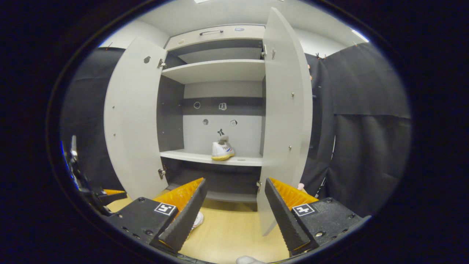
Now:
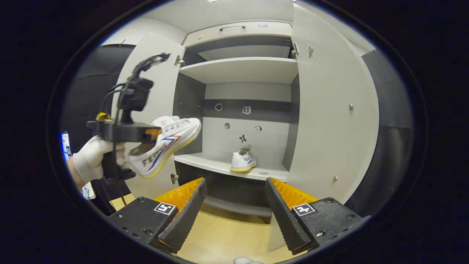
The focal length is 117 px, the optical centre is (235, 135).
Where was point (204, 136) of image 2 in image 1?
[185, 133]
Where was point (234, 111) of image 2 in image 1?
[211, 108]
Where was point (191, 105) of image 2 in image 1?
[172, 104]
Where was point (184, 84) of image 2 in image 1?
[165, 85]
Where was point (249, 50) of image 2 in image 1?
[224, 51]
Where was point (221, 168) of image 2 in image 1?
[203, 158]
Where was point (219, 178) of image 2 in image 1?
[202, 167]
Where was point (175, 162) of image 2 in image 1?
[161, 158]
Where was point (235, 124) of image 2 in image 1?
[213, 119]
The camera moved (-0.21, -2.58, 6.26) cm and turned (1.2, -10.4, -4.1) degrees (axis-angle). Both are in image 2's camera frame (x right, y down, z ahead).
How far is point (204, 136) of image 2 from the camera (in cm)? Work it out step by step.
In image 1: (185, 133)
Lens distortion: small
With the camera's turn undone = (185, 133) rotated by (-1.2, 10.4, 4.1) degrees = (209, 133)
Parallax in x = 209 - 204 = 5 px, too small to triangulate
Estimated depth ≈ 69.7 cm
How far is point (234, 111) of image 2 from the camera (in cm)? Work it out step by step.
In image 1: (211, 108)
Lens distortion: small
With the camera's turn undone = (211, 108) rotated by (-1.2, 10.4, 4.1) degrees = (234, 110)
Parallax in y = 110 - 111 = -1 px, too small to triangulate
Estimated depth ≈ 62.5 cm
